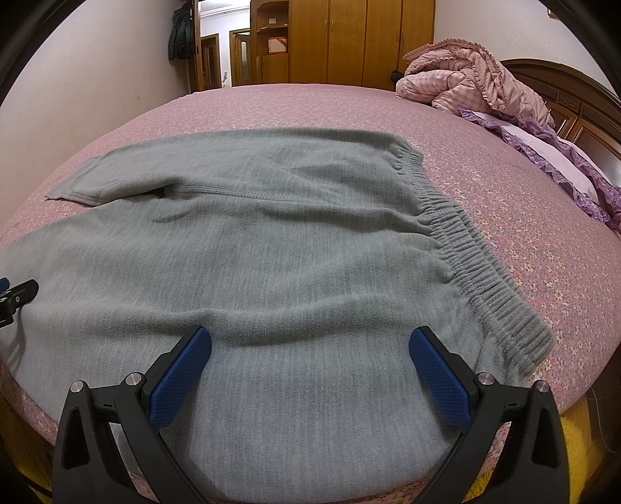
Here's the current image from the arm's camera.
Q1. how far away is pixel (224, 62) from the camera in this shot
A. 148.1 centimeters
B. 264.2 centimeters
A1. B.

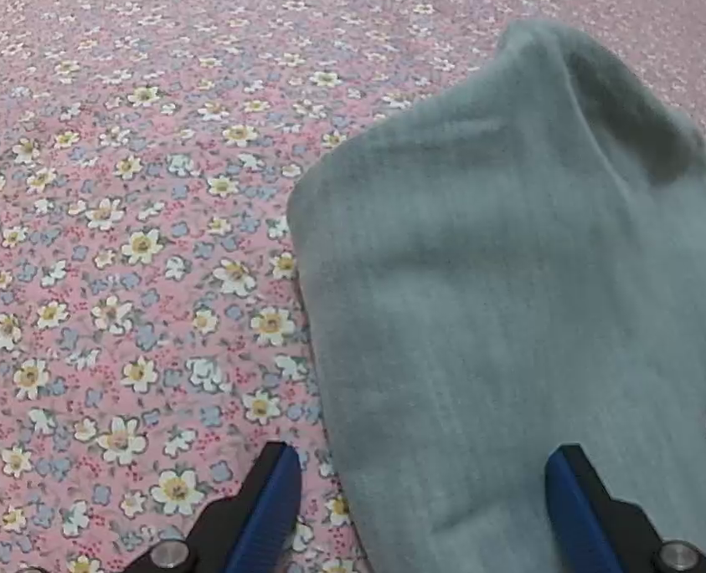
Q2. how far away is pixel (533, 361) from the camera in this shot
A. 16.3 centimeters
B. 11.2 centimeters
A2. B.

